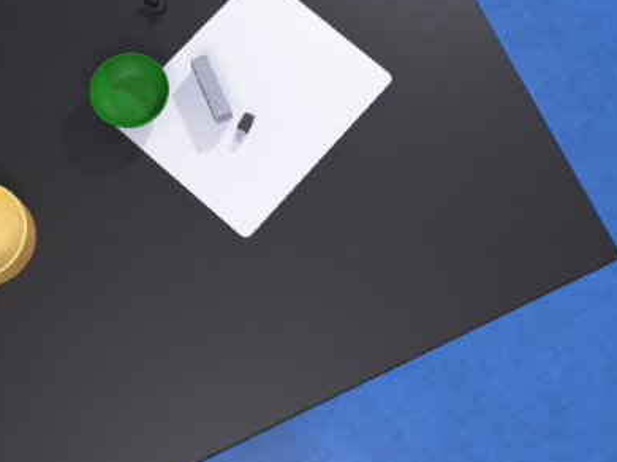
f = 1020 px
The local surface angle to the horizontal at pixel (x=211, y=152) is 0°.
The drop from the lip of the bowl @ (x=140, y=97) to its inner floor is 25 millimeters.
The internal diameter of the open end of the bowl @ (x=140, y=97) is 88 millimeters.
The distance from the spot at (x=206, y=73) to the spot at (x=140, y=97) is 84 millimeters.
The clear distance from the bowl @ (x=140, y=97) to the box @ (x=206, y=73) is 32 millimeters.
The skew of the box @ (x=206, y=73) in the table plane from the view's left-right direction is 66°.
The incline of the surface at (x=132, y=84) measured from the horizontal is 1°.
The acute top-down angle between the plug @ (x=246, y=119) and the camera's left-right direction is 65°.
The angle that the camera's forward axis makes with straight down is 13°.
